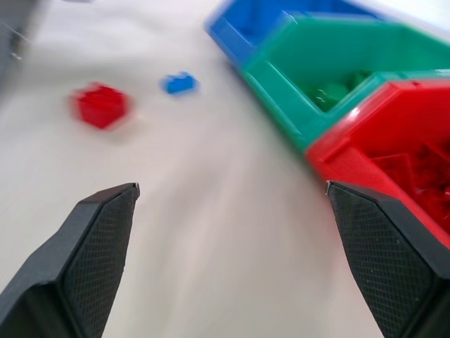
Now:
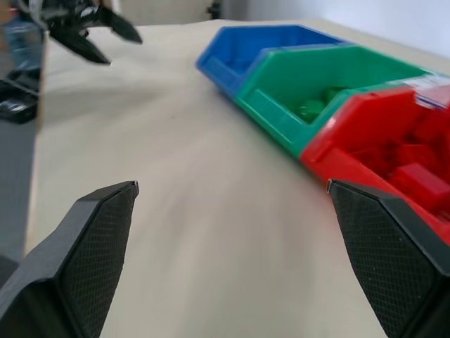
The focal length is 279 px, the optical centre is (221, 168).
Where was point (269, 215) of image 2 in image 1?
[257, 222]
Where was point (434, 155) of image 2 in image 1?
out of view
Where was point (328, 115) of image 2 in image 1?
[351, 105]
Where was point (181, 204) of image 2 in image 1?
[152, 193]
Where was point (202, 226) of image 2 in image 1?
[170, 224]
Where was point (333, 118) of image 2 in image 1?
[357, 109]
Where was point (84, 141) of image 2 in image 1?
[59, 103]
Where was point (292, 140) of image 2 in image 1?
[301, 131]
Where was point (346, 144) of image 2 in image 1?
[368, 144]
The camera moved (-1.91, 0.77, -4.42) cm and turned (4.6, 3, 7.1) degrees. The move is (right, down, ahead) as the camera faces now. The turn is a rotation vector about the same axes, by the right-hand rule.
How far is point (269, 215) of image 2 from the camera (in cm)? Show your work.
Same point in image 1: (257, 222)
Lens distortion: small
Corrected for the turn = (257, 222) rotated by (-4.6, -3, -7.1) degrees = (251, 241)
Shift in y = 241 - 215 = 26 px
Pixels from centre = 241 - 168 = 73 px
Depth = (focal length * move down - pixels from centre * move ahead) / shift = (279 * 0.77 - 73 * (-4.42)) / 26 = (214.83 - (-322.66)) / 26 = 537.49 / 26 = 20.7 cm
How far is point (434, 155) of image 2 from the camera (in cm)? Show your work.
Same point in image 1: out of view, so can't triangulate
Depth by eye ~ 23.0 cm
